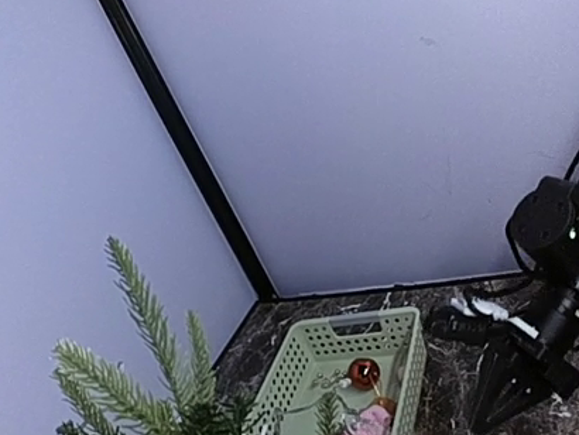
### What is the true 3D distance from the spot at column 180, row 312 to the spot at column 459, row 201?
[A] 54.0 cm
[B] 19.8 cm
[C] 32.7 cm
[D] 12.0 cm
A

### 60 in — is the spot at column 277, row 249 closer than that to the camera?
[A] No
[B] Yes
B

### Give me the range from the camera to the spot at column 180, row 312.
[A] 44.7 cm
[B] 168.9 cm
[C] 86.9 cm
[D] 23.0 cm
C

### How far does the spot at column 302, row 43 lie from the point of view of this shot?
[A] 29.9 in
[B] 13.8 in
A

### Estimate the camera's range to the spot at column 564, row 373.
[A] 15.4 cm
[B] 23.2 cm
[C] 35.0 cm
C

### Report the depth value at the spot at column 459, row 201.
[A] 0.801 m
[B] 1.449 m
A

